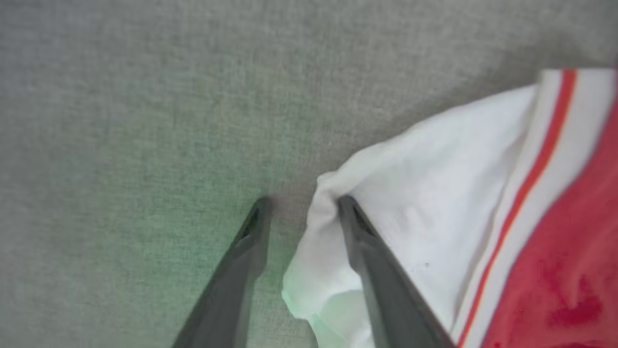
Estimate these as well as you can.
[request] Any idea how far pixel (186, 167) is from pixel (107, 240)?
A. 2.2 inches
B. 4.0 inches
[reply] A
[request] In this image, which is closer: pixel (107, 240) or pixel (375, 15)?
A. pixel (375, 15)
B. pixel (107, 240)
[reply] A
[request] Depth-wise, pixel (438, 56) or pixel (157, 288): which comes first?
A. pixel (157, 288)
B. pixel (438, 56)
[reply] B
